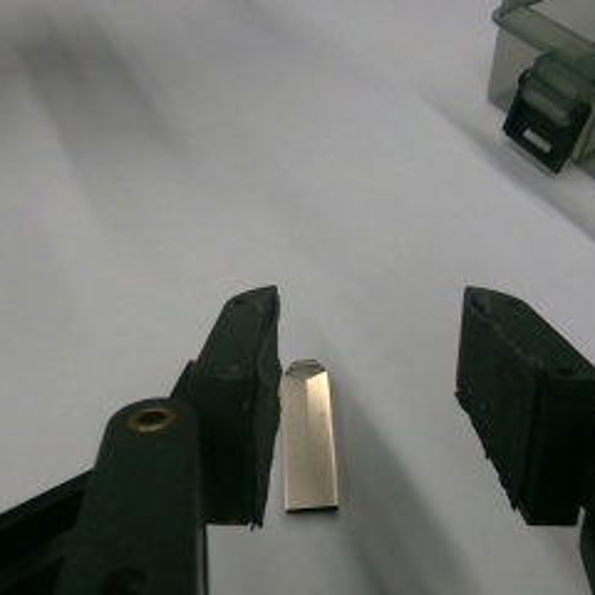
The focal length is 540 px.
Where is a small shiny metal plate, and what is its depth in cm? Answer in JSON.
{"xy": [311, 489], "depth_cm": 12.5}
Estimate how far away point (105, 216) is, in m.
0.189
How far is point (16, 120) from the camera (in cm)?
22.7
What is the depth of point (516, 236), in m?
0.172
